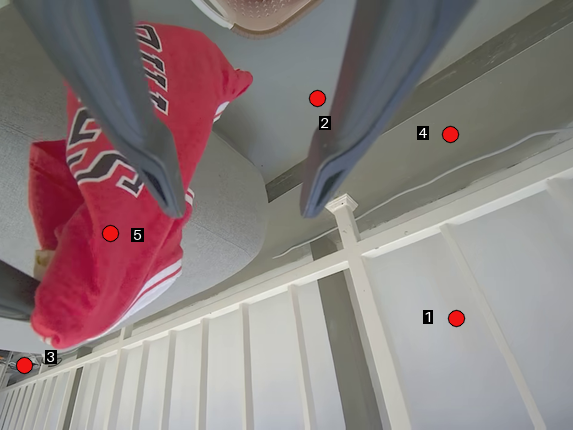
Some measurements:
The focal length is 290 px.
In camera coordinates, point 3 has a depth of 1.776m.
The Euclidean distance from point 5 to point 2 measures 0.622m.
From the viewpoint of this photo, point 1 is 0.785m away.
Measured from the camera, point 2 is 0.669m away.
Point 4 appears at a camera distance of 0.707m.
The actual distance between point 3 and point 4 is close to 2.784m.
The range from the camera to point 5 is 0.130m.
